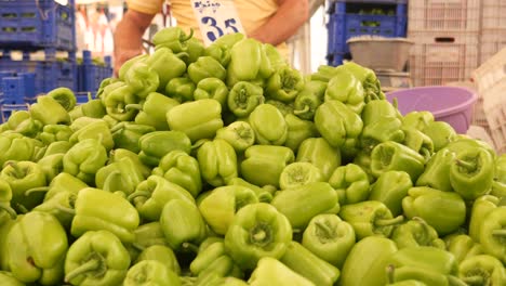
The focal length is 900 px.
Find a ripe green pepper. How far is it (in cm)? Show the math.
Position in the image: (104, 215)
Opposite edges: (75, 206), (138, 223)
Size in pixels = √((138 − 75)² + (223 − 206)²) = 65 px
Real size ≈ 9.5 cm
Depth = focal length × real size / size in pixels = 900 × 9.5 / 65 = 131.5 cm
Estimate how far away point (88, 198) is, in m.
1.295
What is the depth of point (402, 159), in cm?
137.0
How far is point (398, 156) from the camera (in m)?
1.369
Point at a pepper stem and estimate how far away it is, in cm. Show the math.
Position in the image: (83, 269)
Opposite edges: (65, 278), (100, 261)
Size in pixels = √((100 − 65)² + (278 − 261)²) = 39 px
Real size ≈ 5.3 cm
Depth = focal length × real size / size in pixels = 900 × 5.3 / 39 = 122.3 cm
